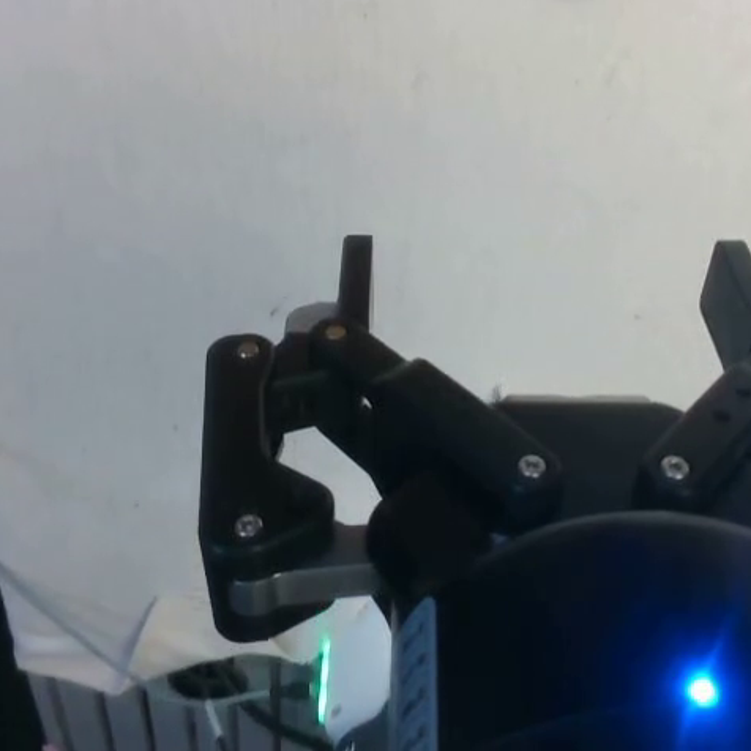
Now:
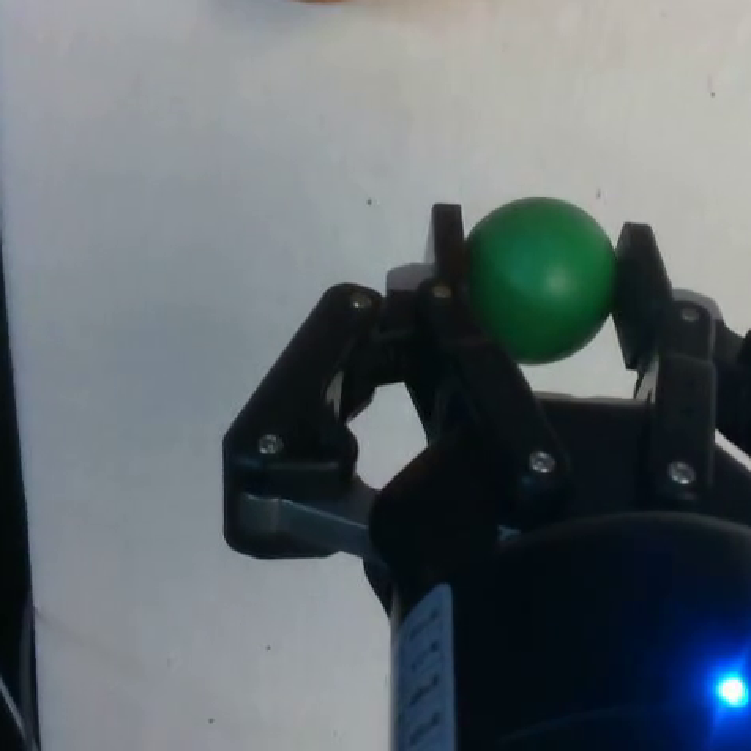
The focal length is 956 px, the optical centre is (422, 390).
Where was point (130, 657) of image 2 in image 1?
[47, 456]
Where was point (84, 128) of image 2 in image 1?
out of view
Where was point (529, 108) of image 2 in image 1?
out of view
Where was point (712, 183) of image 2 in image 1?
out of view
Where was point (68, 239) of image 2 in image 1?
out of view
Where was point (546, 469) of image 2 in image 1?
moved
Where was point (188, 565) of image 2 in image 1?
[80, 361]
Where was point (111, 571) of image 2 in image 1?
[8, 373]
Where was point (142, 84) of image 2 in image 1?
out of view
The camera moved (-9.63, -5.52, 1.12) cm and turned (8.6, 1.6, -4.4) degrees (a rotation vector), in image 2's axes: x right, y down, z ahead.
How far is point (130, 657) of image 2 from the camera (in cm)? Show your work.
In image 1: (47, 456)
Lens distortion: small
Without the rotation = (47, 456) rotated by (-8.6, -1.6, 4.4) degrees = (-2, 573)
Shift in x = -2 - 130 = -132 px
Pixels from centre = -2 - 422 = -424 px
Depth = (focal length * move right - pixels from centre * move ahead) / shift = (956 * (-9.63) - (-424) * 1.12) / (-132) = (-9206.28 - (-474.88)) / (-132) = -8731.4 / (-132) = 66.1 cm
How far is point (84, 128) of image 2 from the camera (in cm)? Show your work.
In image 1: out of view, so can't triangulate
Estimated depth ~ 47.5 cm
